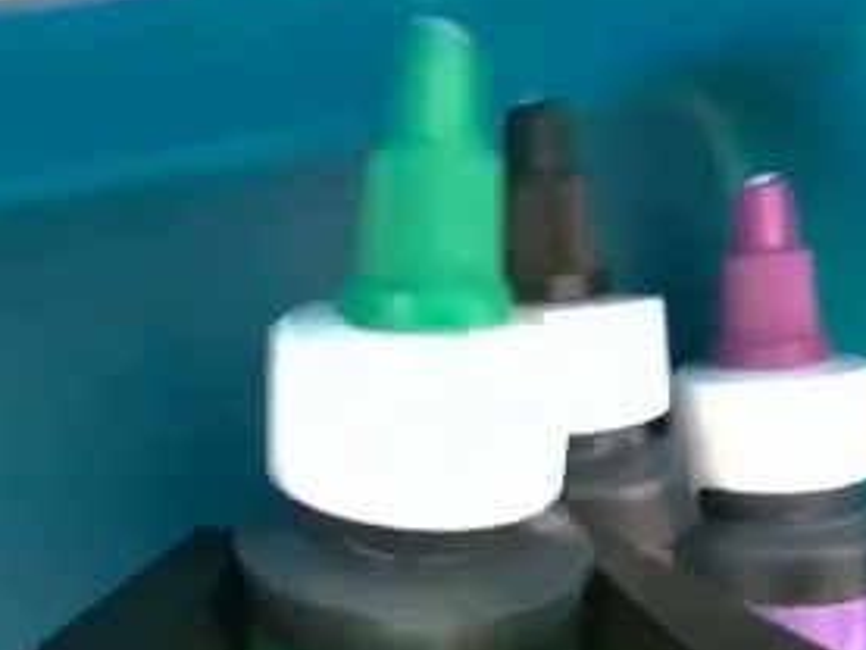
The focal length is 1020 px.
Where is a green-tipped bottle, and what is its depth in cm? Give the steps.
Location: (426, 292)
Endpoints: (426, 17), (426, 329)
Size in pixels = 329 − 17 = 312 px
True size ≈ 2.6 cm
Distance from the camera = focal length × true size / size in pixels = 1020 × 2.6 / 312 = 8.5 cm
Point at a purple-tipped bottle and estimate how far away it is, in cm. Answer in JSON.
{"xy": [789, 420], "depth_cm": 11.9}
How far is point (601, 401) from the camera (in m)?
0.113
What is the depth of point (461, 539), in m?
0.087
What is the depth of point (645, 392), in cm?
11.6
